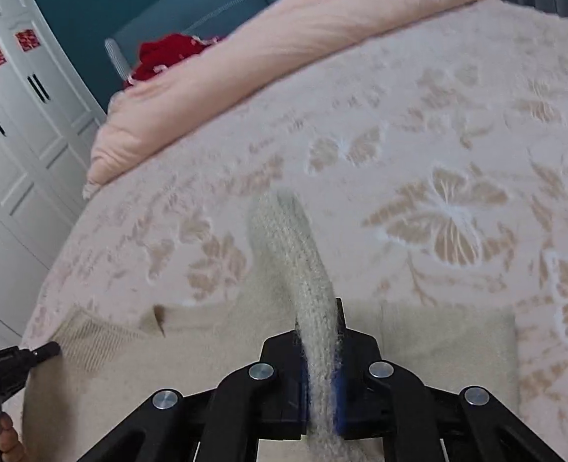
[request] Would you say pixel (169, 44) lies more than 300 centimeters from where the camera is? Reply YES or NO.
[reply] NO.
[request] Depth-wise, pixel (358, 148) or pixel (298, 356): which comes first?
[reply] Between pixel (358, 148) and pixel (298, 356), the one more in the foreground is pixel (298, 356).
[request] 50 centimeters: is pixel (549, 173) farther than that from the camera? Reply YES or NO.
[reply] NO.
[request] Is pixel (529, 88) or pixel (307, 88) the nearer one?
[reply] Looking at pixel (529, 88) and pixel (307, 88), what sits nearer the lens is pixel (529, 88).
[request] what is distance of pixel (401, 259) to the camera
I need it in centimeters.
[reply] Pixel (401, 259) sits 26.0 centimeters from the camera.
